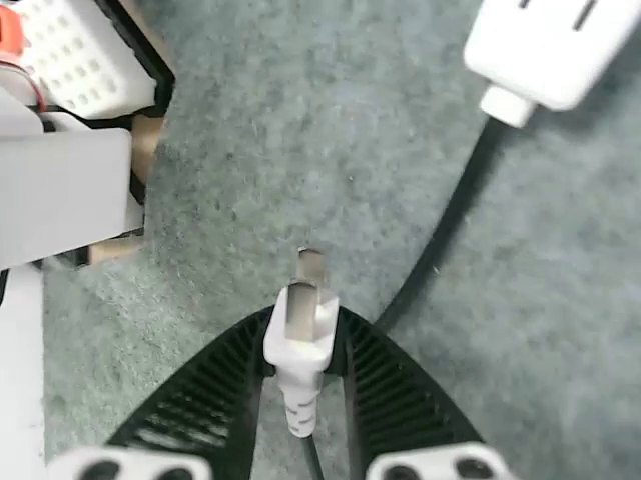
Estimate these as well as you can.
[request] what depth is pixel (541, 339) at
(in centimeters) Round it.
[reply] About 13 centimeters
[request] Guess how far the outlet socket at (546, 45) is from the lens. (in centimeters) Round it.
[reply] About 10 centimeters
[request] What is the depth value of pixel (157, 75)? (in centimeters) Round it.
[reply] About 17 centimeters
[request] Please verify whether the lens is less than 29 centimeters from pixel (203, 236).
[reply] Yes
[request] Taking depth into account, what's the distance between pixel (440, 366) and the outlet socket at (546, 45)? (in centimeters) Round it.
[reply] About 10 centimeters
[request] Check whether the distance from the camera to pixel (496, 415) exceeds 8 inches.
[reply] No
